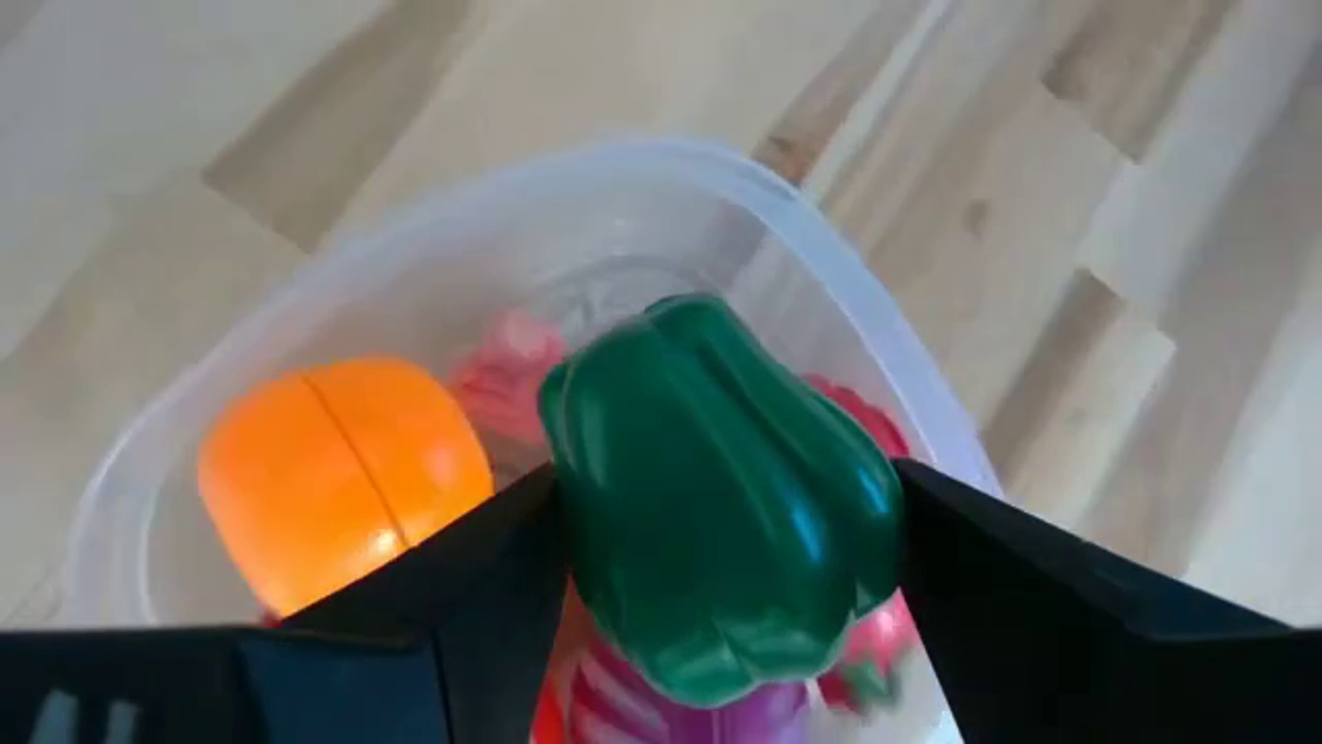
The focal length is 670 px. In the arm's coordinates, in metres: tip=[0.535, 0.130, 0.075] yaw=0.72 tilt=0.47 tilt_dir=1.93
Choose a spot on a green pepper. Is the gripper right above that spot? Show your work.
Green pepper: pixel (732, 484)
Where the gripper would land: (739, 488)
Offset right in the image ≈ -0.008 m
Offset up in the image ≈ 0.003 m
Image right, in the arm's axes = (cos(yaw), sin(yaw)) = (cos(0.72), sin(0.72)) = (0.752, 0.659)
Image up, in the arm's axes = (-sin(yaw), cos(yaw)) = (-0.659, 0.752)
Move = offset right · image right + offset up · image up = -0.008 · (0.752, 0.659) + 0.003 · (-0.659, 0.752) = (-0.008, -0.003) m
New position = tip + move = (0.535, 0.130) + (-0.008, -0.003) = (0.527, 0.127) m
Distance to move = √((-0.008)² + (-0.003)²) = 0.009 m
Lined up (within 0.02 m)? 0.009 < 0.02, so yes
